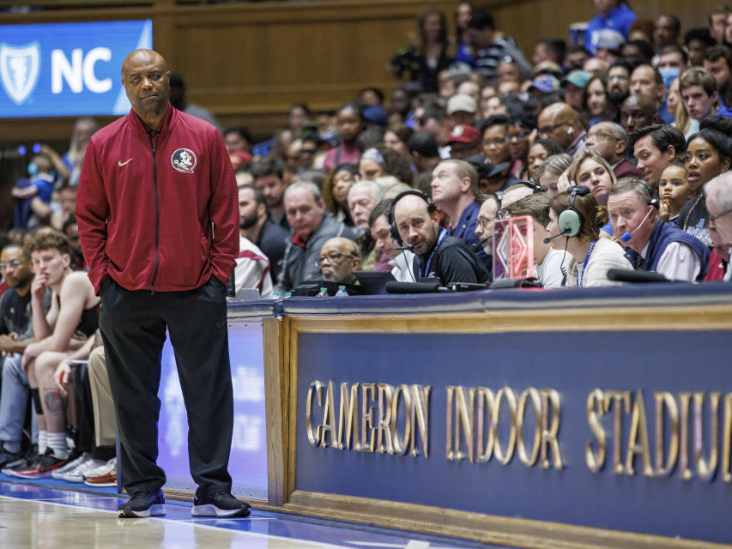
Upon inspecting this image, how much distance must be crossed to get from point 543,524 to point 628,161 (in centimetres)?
652

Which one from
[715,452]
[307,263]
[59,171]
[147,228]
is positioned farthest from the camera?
[59,171]

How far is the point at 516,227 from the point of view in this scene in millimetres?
9392

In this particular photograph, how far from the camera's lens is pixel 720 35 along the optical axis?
19.4 metres

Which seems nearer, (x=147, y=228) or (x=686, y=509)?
(x=686, y=509)

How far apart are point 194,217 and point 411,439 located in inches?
58.8

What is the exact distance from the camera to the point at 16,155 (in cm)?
2707

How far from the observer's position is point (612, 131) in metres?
14.4

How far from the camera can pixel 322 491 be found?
10515 millimetres

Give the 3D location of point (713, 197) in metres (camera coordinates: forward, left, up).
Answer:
(8.38, -1.30, 0.29)

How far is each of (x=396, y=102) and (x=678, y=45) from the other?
17.8 ft

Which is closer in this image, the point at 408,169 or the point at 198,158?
the point at 198,158

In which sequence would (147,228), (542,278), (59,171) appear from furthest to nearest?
(59,171)
(542,278)
(147,228)

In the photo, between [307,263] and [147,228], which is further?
[307,263]

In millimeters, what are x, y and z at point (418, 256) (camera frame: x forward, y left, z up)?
(12274, -287, 101)

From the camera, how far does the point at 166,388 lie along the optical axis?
41.1ft

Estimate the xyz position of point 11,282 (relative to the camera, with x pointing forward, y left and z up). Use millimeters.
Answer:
(16992, 2690, -62)

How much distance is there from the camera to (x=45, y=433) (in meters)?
15.4

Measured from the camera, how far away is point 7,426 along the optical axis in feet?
53.6

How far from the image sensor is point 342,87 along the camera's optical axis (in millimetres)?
30702

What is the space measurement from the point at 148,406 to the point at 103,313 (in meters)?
0.50

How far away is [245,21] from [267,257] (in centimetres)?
1487

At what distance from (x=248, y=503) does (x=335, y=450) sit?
1.07 metres
